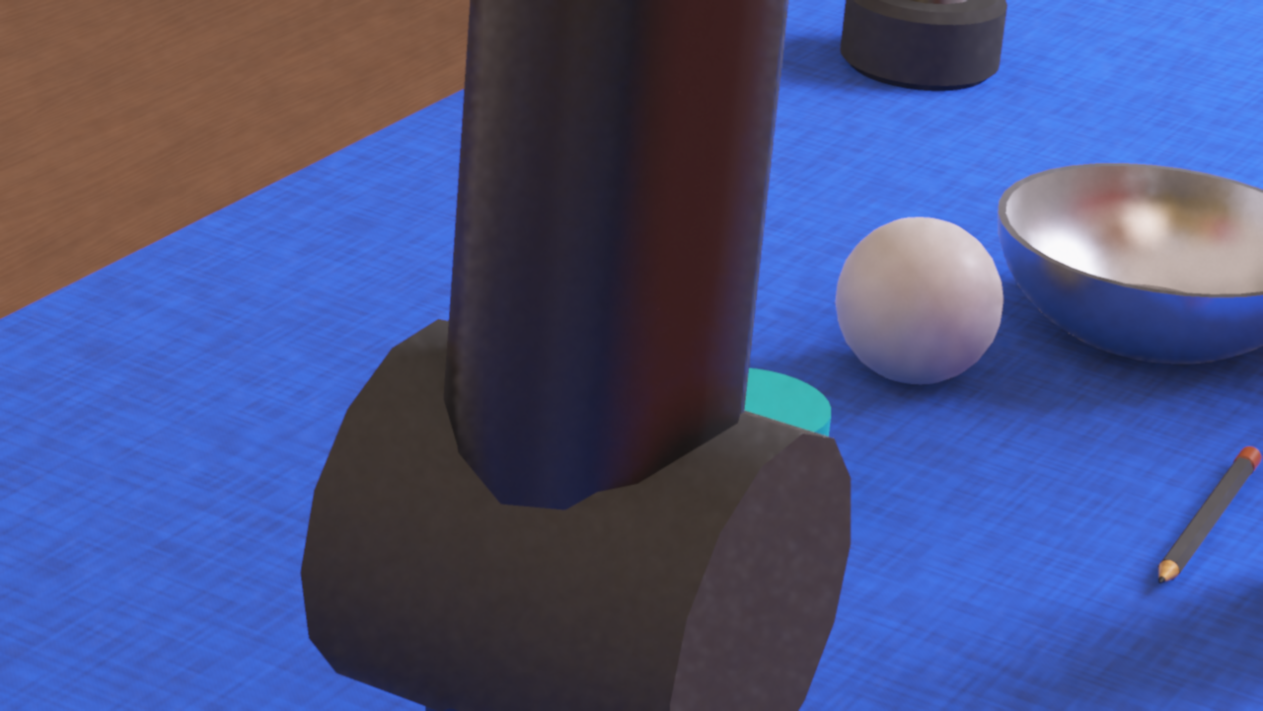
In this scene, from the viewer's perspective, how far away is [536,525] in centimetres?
74.5

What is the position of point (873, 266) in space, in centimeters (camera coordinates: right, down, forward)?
(8.1, -3.0, 111.4)

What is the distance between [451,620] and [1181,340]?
1.479 ft

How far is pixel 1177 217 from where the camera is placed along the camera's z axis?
1232 mm

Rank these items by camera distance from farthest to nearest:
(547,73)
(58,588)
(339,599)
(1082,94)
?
1. (1082,94)
2. (58,588)
3. (339,599)
4. (547,73)

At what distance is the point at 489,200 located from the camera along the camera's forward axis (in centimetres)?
72.8

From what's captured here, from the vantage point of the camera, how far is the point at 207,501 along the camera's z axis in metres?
1.02

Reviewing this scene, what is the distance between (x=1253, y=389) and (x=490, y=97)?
0.51 metres

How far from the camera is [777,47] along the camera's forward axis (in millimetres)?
721

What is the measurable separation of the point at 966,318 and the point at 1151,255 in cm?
14.6

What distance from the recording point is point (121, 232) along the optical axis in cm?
281.7

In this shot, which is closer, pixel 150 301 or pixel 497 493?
pixel 497 493

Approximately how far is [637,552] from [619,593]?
0.033ft

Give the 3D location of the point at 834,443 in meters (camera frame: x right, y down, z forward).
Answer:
(0.047, 0.021, 0.776)

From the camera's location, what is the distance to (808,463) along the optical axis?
765 millimetres

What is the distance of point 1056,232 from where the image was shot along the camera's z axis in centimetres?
122.0

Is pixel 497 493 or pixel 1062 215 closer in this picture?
pixel 497 493
